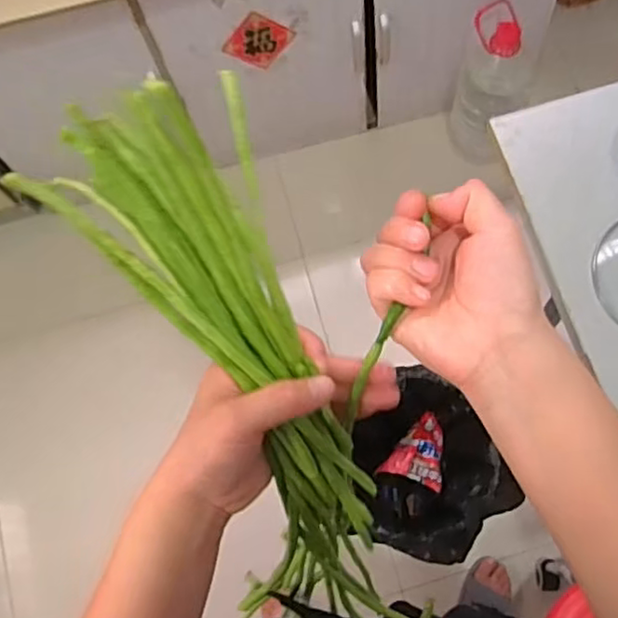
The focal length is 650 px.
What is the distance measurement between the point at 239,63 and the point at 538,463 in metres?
1.293

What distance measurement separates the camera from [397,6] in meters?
1.427

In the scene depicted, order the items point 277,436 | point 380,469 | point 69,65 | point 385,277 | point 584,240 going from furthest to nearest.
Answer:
point 69,65
point 380,469
point 584,240
point 277,436
point 385,277

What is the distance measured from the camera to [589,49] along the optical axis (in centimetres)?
204.8

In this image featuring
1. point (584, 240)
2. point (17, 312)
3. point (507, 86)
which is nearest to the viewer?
point (584, 240)

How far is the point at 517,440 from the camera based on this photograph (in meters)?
0.324

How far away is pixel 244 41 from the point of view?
4.645 ft

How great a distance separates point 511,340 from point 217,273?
0.157 m

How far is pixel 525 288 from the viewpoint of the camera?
0.317m

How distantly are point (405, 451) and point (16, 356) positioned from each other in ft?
3.438

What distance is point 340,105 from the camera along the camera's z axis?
66.34 inches

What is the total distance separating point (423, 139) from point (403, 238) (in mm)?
1538

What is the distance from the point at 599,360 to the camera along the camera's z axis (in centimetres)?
70.6

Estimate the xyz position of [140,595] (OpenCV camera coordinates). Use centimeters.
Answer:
(-9.4, 16.1, 36.2)

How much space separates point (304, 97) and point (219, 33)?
0.288 meters

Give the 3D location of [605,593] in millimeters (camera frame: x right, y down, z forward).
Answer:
(160, 154, 324)

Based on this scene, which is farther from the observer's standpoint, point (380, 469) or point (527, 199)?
point (380, 469)

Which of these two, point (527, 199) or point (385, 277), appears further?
point (527, 199)

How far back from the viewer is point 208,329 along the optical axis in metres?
0.358

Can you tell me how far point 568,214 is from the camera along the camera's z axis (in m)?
0.783

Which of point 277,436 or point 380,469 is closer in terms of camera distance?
point 277,436

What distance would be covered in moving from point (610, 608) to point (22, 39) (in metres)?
1.353

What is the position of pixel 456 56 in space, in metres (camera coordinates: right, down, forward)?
(0.352, -0.588, 1.568)
